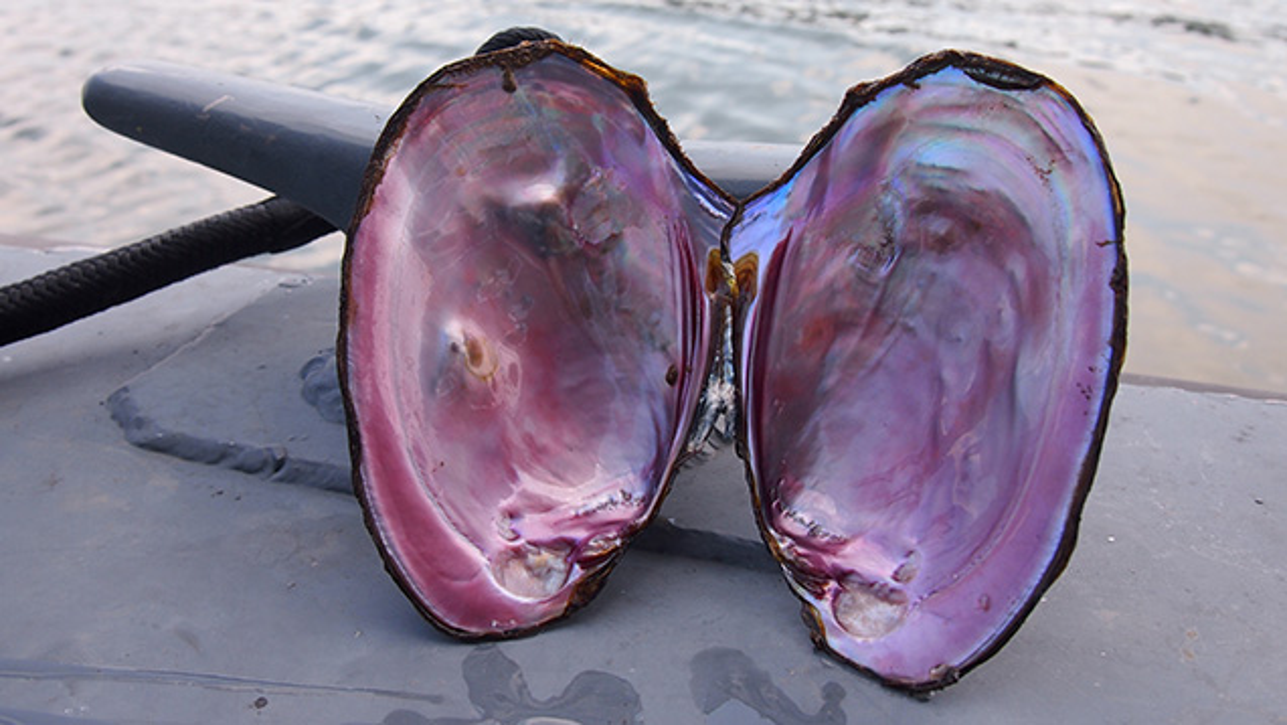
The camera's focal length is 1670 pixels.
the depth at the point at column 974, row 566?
approximately 34.3 centimeters
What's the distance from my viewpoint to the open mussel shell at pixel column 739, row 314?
approximately 37.8 centimeters
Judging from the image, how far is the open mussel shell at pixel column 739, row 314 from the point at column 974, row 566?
approximately 7.8 centimeters
